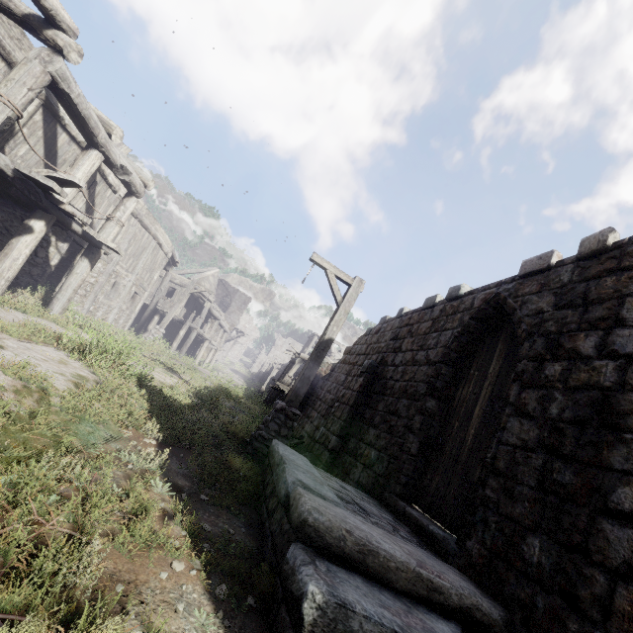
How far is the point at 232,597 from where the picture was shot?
7.95 feet

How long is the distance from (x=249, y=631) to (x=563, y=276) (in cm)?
571

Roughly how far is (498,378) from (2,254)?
10625 millimetres

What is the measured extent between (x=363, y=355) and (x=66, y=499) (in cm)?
914

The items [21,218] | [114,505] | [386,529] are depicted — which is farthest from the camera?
[21,218]

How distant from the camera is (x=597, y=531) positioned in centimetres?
286

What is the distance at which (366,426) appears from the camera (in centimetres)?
782

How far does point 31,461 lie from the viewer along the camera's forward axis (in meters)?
2.50

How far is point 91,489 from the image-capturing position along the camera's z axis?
276cm

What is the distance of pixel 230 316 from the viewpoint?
46.8 meters

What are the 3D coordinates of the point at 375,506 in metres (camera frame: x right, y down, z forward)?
(0.95, 3.09, 5.13)

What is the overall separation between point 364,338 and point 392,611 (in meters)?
9.70

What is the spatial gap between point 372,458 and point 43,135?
12.3 meters

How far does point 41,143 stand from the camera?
8.96m

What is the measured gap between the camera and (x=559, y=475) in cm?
342

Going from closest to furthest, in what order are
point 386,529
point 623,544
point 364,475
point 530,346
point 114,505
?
point 114,505 → point 623,544 → point 386,529 → point 530,346 → point 364,475

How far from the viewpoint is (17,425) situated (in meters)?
2.66

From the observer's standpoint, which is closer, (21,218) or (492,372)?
(492,372)

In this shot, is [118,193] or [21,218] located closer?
[21,218]

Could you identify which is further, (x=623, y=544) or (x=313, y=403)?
(x=313, y=403)

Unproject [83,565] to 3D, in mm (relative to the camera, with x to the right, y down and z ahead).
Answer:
(-1476, 1576, 2006)

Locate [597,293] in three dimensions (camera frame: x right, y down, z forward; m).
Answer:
(3.71, -0.31, 4.18)

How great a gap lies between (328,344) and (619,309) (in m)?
5.07
